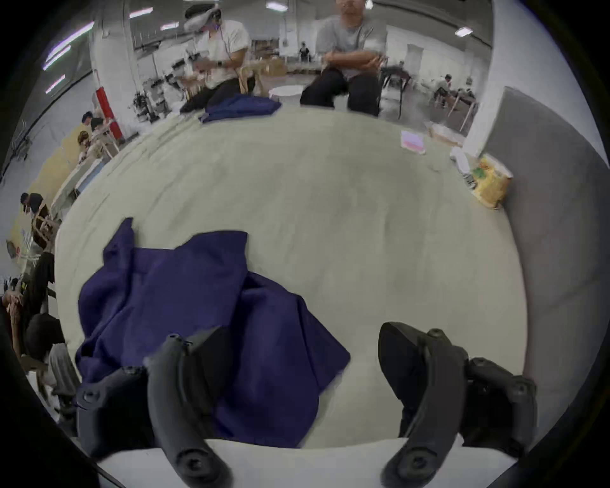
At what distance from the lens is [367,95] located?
2.216 feet

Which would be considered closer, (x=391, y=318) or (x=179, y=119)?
(x=391, y=318)

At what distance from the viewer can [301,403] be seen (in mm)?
133

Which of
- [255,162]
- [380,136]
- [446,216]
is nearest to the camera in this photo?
[446,216]

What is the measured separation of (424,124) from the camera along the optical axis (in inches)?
78.06

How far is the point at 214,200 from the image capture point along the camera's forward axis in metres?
0.305

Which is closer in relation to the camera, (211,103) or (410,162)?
(410,162)

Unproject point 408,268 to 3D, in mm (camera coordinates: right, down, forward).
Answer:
(147, 34, 229)

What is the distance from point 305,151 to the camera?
388 millimetres

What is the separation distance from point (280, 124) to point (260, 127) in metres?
0.064

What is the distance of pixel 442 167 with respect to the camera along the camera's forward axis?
38.5 cm

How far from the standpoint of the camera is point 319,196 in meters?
0.303

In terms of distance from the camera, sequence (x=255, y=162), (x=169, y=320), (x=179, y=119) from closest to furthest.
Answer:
(x=169, y=320) → (x=255, y=162) → (x=179, y=119)

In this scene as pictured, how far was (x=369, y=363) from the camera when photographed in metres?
0.167

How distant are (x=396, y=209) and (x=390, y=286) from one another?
14.6cm

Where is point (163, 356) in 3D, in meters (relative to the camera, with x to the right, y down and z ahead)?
(-0.058, 0.046, 0.049)

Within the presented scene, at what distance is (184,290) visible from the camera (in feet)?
0.651

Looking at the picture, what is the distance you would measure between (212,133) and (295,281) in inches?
23.21

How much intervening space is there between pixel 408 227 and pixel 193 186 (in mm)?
429

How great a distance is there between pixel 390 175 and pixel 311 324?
336 mm

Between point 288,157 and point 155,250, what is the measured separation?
1.078 feet

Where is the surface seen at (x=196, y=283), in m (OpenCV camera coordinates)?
(-0.140, 0.050, 0.203)

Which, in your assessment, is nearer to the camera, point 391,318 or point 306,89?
point 391,318
